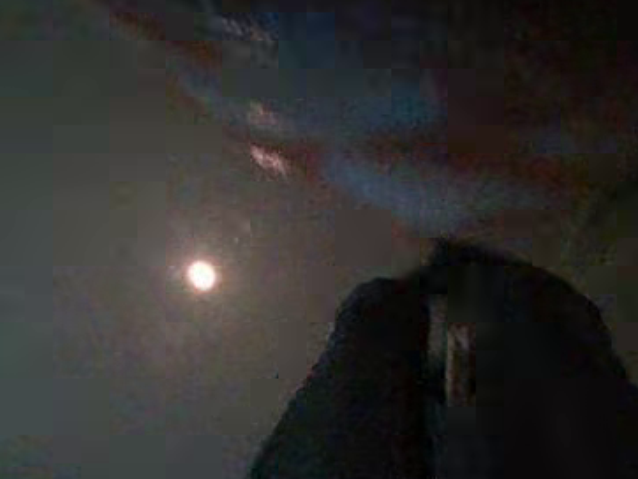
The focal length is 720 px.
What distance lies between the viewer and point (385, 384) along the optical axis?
0.071m

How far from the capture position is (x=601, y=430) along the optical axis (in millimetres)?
61

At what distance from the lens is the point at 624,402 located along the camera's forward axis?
65 mm

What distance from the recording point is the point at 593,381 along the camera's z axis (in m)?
0.066

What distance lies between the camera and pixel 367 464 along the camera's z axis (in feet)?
0.204

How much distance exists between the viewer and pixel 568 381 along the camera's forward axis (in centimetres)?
6.6

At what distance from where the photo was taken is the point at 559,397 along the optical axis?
0.064 m

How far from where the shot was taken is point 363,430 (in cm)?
6.5

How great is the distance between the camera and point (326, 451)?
0.063 m
